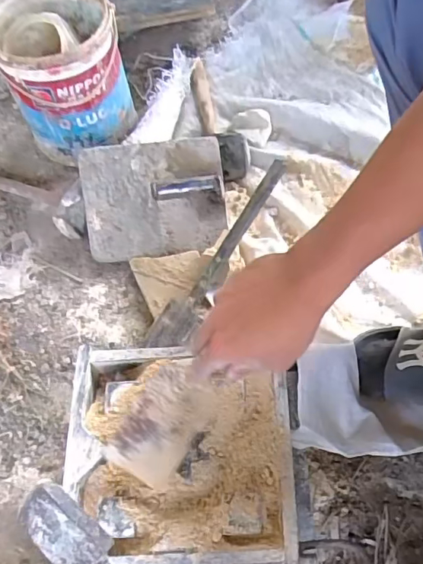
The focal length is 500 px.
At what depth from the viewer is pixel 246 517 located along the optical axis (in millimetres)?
439

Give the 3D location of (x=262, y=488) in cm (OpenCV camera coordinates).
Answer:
(5.2, 20.6, 45.9)

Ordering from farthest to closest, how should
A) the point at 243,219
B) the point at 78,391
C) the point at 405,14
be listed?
the point at 243,219 → the point at 78,391 → the point at 405,14

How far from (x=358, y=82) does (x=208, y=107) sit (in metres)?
0.265

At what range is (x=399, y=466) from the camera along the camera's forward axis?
567 millimetres

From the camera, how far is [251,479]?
0.462 meters

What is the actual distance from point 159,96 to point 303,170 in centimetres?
25.5

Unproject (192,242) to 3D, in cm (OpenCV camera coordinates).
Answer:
(-2.2, -4.8, 76.6)

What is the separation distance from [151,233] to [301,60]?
1.513 feet

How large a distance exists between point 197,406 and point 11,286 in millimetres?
424

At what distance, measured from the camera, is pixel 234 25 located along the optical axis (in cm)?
101.7

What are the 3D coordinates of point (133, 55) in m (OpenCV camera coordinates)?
(-0.136, -0.403, 1.033)

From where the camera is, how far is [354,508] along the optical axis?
0.550m

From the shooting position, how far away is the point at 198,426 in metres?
0.486

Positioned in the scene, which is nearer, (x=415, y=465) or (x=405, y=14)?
(x=405, y=14)

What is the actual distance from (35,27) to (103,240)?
31.1cm

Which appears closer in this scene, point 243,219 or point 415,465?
point 415,465

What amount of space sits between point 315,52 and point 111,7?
1.255 feet

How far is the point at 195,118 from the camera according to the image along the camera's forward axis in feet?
2.994

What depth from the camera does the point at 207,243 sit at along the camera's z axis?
0.767m

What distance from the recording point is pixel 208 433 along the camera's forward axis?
0.488 m

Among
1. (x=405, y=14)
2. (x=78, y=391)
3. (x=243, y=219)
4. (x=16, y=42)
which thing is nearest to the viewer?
(x=405, y=14)

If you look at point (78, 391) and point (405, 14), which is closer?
point (405, 14)
